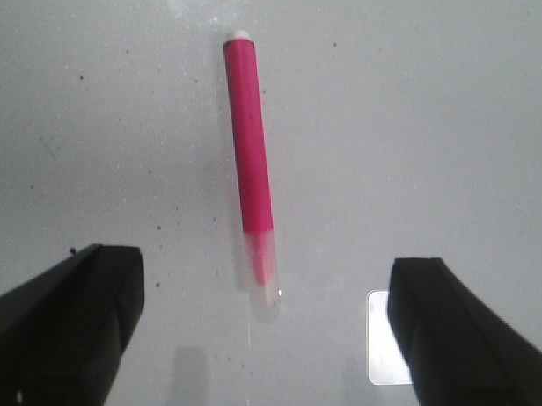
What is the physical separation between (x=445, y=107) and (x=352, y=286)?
109mm

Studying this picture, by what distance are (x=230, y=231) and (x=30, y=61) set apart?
13.0 centimetres

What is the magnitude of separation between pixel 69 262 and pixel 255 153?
125 mm

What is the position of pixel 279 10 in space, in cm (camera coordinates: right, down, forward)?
(0.4, -10.1, 22.4)

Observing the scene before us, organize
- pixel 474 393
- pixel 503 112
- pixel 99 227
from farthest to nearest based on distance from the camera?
pixel 503 112 → pixel 99 227 → pixel 474 393

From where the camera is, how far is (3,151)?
0.211 meters

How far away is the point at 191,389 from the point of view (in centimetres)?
22.0

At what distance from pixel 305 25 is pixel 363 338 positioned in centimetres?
16.7

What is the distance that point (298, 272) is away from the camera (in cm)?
22.5

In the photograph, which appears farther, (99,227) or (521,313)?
(521,313)

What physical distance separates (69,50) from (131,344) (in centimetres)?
14.9

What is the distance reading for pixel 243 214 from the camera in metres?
0.215

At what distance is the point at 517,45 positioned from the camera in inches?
9.29

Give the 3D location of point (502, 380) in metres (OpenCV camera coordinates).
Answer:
(0.037, 0.028, 0.071)

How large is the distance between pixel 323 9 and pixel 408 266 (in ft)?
0.557

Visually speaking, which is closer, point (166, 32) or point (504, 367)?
point (504, 367)

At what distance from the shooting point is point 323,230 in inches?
8.91

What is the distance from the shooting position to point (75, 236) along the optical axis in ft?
0.703

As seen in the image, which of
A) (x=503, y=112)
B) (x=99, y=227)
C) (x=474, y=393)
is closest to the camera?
(x=474, y=393)

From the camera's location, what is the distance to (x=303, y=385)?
0.739 ft

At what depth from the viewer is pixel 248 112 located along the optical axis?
20.9 centimetres

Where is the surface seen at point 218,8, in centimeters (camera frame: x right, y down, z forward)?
(-2.7, -10.1, 22.1)
